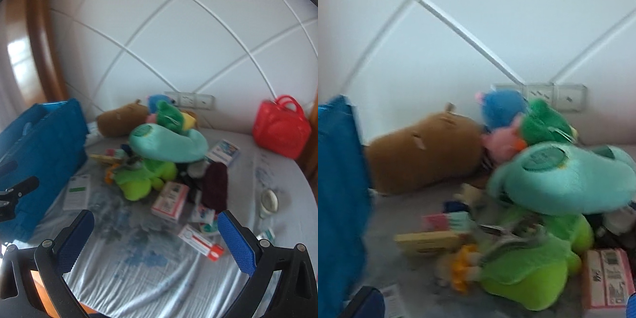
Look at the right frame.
<question>I'd like the distance from the camera to the mint-green plush at [565, 179]. (in inches)</question>
<answer>Roughly 14.5 in.</answer>
<question>I'd like the distance from the camera to the spot at pixel [400, 42]. (in inches)</question>
<answer>Roughly 26.7 in.</answer>
<question>I'd like the distance from the camera to the lime-green plush at [532, 279]. (in inches)</question>
<answer>Roughly 14.5 in.</answer>
<question>I'd like the distance from the camera to the spot at pixel [478, 43]. (in inches)</question>
<answer>Roughly 27.4 in.</answer>
<question>I'd like the distance from the camera to the brown plush at [427, 160]. (in inches)</question>
<answer>Roughly 24.4 in.</answer>
<question>I'd like the distance from the camera to the red-and-white carton at [606, 284]. (in inches)</question>
<answer>Roughly 14.8 in.</answer>
<question>What is the depth value of the spot at pixel [339, 204], in inches?</question>
<answer>Somewhere near 13.9 in.</answer>
